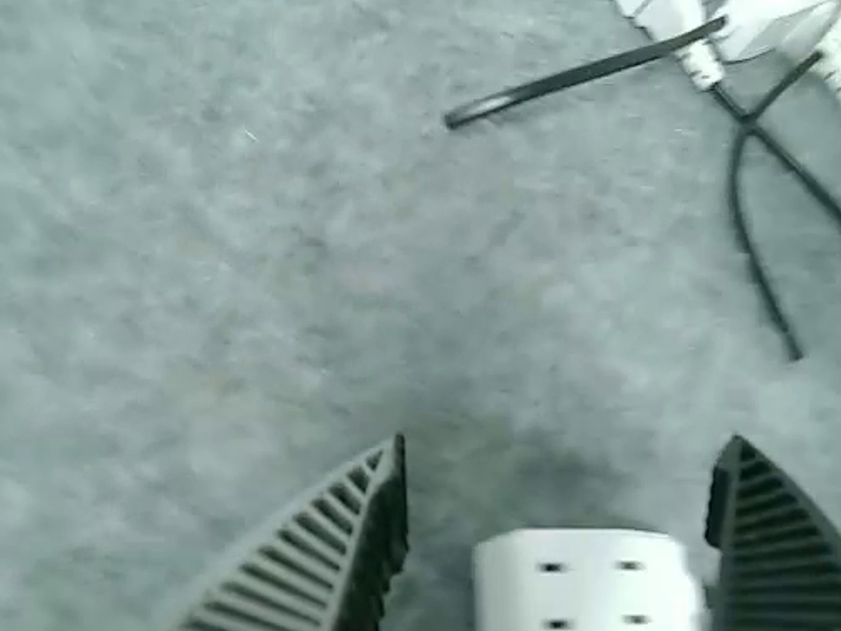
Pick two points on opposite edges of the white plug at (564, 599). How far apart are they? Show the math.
True size ≈ 5.7 cm
Edge pixels: (475, 604), (703, 592)
Apparent size = √((703 - 475)² + (604 - 592)²) = 228 px
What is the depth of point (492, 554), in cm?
17.8
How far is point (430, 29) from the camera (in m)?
0.26
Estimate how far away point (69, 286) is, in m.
0.18
